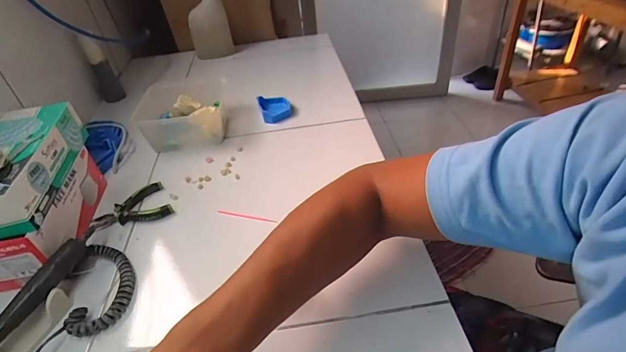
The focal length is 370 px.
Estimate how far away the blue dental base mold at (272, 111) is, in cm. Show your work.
Opposite edges: (259, 107), (292, 107)
Physical size parallel to the image plane ≈ 7.1 cm
Size in the image = 292 − 259 = 33 px
Depth = focal length × physical size ÷ size in the image = 370 × 7.1 ÷ 33 = 79.6 cm
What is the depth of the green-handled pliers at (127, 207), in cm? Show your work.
Opposite edges: (91, 220), (161, 190)
Physical size parallel to the image plane ≈ 11.9 cm
Size in the image = √((161 − 91)² + (220 − 190)²) = 76 px
Depth = focal length × physical size ÷ size in the image = 370 × 11.9 ÷ 76 = 57.9 cm
